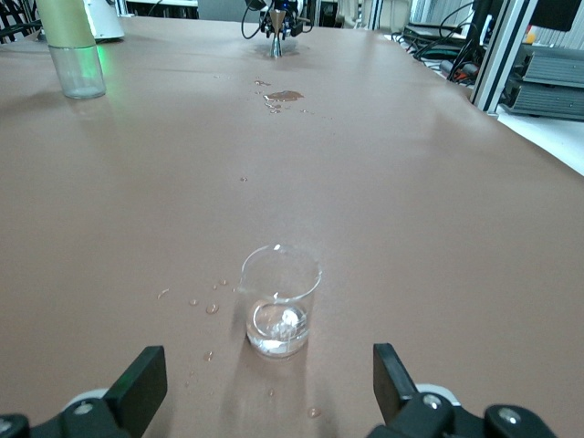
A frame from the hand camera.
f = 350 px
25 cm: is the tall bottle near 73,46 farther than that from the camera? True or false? True.
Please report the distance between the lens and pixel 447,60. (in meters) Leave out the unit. 1.194
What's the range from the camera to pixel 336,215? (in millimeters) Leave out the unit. 382
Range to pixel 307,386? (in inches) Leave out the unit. 8.8
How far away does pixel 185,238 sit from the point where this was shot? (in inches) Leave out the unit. 13.2
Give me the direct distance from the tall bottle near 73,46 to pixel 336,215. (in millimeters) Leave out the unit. 545
